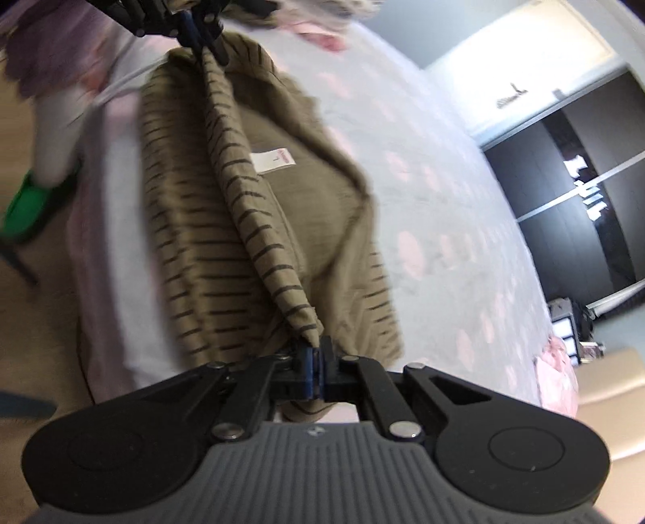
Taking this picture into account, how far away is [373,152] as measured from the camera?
0.445 m

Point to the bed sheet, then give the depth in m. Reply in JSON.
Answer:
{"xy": [443, 193], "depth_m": 0.608}

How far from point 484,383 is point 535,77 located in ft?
8.558

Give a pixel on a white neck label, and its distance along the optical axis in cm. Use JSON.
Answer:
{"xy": [272, 159], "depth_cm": 22.2}

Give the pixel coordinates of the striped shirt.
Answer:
(241, 225)

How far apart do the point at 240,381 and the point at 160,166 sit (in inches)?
6.46

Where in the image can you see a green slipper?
(28, 210)

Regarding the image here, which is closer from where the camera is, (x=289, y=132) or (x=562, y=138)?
(x=289, y=132)

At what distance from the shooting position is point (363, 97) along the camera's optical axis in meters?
0.523

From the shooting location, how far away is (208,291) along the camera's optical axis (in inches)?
6.40

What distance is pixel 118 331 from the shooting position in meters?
0.160

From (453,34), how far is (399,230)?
2648 millimetres

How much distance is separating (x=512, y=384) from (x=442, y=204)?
0.442 metres

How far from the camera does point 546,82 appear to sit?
1556 mm

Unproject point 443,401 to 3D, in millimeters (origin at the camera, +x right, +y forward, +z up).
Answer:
(30, 65, -31)

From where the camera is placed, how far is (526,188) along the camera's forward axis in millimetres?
1975

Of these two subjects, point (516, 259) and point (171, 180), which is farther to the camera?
point (516, 259)

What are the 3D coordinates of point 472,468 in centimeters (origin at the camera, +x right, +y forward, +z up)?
(2.8, 4.1, -3.6)

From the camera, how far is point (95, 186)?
18.0 centimetres

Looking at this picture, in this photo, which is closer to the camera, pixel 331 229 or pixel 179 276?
pixel 179 276

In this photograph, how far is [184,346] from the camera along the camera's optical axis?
161 millimetres
